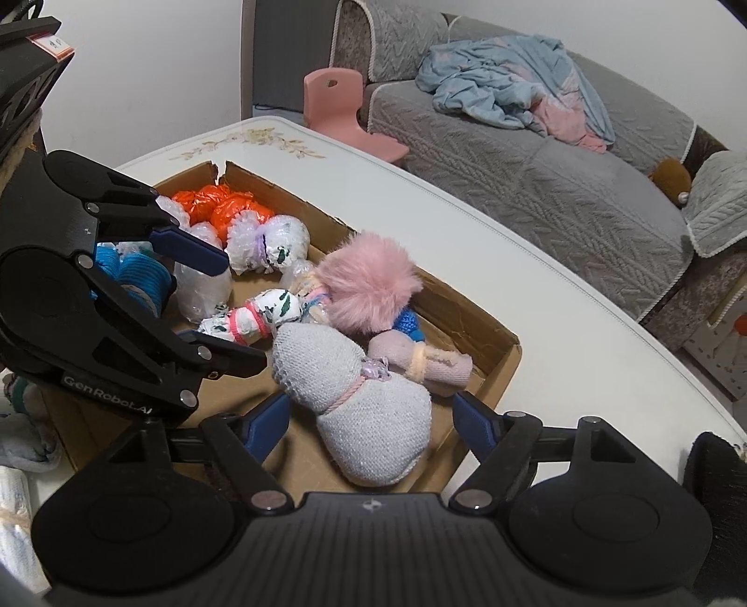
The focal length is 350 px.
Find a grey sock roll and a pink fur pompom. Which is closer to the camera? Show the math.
Grey sock roll: at (377, 435), depth ≈ 14.7 cm
Pink fur pompom: at (372, 281), depth ≈ 20.3 cm
Comparison: 14.7 < 20.3
Answer: grey sock roll
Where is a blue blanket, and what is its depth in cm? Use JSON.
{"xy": [509, 81], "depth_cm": 89.6}
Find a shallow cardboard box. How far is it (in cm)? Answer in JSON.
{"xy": [452, 321], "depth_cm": 22.3}
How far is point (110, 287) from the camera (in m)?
0.103
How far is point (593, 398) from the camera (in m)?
0.236
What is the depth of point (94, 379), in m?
0.079
